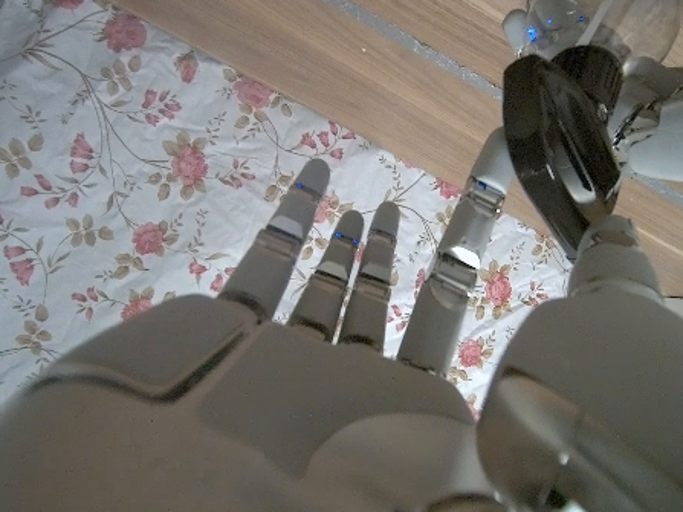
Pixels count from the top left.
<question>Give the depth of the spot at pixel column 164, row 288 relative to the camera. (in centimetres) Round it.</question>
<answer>60 cm</answer>
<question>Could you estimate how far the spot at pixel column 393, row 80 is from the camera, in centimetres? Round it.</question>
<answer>41 cm</answer>
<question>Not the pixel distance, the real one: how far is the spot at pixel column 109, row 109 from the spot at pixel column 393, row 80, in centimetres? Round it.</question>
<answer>47 cm</answer>
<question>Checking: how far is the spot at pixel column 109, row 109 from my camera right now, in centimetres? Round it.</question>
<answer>61 cm</answer>
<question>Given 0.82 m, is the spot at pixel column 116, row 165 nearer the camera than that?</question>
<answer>yes</answer>
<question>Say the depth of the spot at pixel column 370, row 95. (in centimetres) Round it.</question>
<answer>47 cm</answer>
